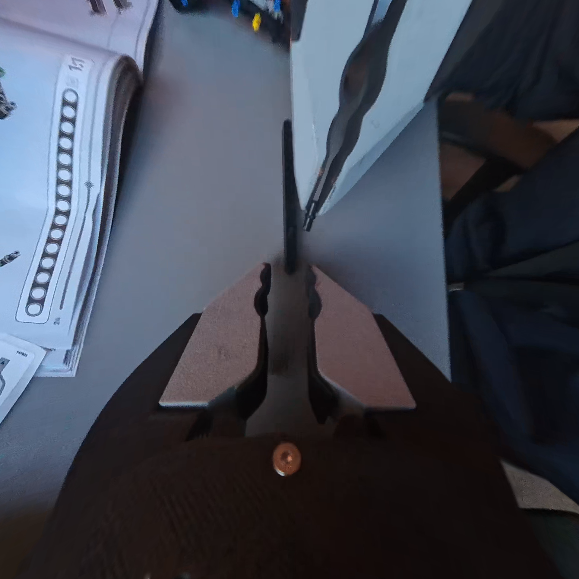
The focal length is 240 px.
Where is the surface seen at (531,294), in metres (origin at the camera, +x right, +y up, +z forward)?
(0.206, -0.004, 0.207)

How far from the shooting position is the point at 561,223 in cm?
20.3

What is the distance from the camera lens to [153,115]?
167 mm

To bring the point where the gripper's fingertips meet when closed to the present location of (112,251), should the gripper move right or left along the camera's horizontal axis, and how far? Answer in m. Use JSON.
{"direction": "left", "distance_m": 0.103}

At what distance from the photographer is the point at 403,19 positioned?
94 millimetres

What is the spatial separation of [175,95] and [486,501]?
25.2 cm

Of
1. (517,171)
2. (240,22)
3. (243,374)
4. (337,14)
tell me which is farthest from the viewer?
(517,171)

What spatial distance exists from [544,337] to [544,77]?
28.4 centimetres

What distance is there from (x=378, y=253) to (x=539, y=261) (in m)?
0.146

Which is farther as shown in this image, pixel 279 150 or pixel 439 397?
pixel 279 150

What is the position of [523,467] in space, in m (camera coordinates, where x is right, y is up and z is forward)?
(0.228, -0.174, 0.237)

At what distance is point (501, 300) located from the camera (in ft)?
0.744

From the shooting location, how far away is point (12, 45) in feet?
0.405

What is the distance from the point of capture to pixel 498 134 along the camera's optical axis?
1.204 feet

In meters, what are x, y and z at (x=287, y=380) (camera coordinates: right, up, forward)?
(-0.001, -0.055, 0.148)

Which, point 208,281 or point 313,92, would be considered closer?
point 313,92

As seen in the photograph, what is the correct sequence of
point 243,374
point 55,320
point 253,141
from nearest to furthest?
point 243,374 → point 55,320 → point 253,141

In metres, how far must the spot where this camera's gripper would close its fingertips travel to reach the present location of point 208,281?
0.051

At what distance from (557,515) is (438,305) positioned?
0.294m

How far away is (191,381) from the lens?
0.227 feet

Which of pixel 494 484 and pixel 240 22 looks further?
pixel 240 22

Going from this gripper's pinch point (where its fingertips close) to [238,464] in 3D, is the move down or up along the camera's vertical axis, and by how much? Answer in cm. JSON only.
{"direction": "down", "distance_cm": 5.0}

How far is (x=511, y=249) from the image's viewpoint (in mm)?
235

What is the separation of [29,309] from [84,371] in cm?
4.1

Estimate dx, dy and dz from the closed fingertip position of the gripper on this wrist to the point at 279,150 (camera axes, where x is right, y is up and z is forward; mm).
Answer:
(-7, 91, 33)

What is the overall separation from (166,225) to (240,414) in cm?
12.8

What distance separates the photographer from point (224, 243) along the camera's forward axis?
0.158m
